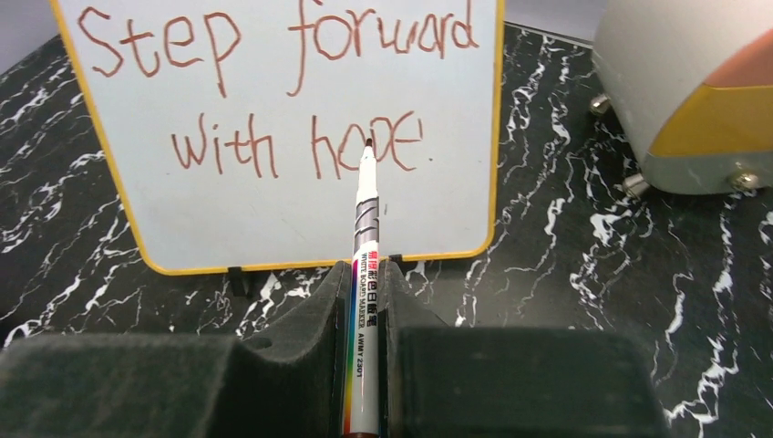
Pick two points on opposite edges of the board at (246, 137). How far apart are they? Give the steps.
Actual size ~ 34.8 cm
Endpoints: (98, 137), (498, 137)
Size in the image = 498 - 98 = 400 px
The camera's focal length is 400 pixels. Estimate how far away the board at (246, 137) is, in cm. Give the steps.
Depth = focal length * actual size / size in the image = 400 * 34.8 / 400 = 34.8 cm
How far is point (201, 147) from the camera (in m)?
0.347
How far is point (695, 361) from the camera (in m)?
0.364
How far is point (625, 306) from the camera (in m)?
0.392
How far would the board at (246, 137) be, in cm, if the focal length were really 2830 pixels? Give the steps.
Depth = focal length * actual size / size in the image = 2830 * 34.8 / 400 = 246.2 cm
